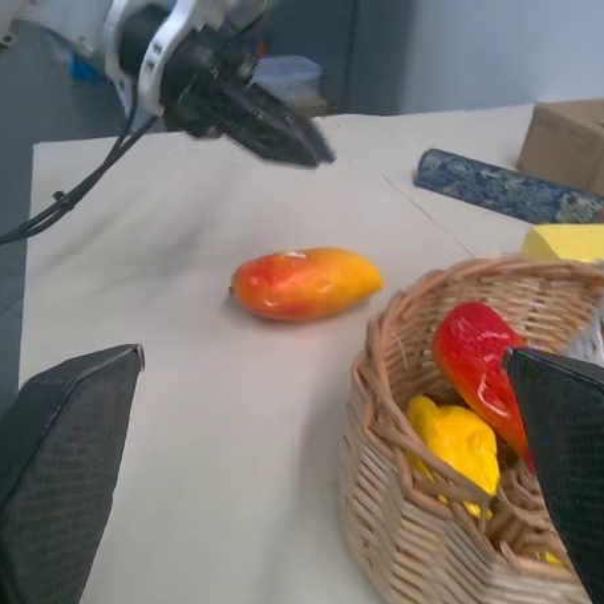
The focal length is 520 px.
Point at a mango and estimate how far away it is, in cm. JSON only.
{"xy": [299, 286], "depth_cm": 36.3}
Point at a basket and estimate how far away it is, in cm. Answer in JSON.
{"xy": [455, 574], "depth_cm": 19.4}
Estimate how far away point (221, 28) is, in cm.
29.0
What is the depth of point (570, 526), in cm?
8.0
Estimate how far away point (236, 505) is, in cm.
27.1
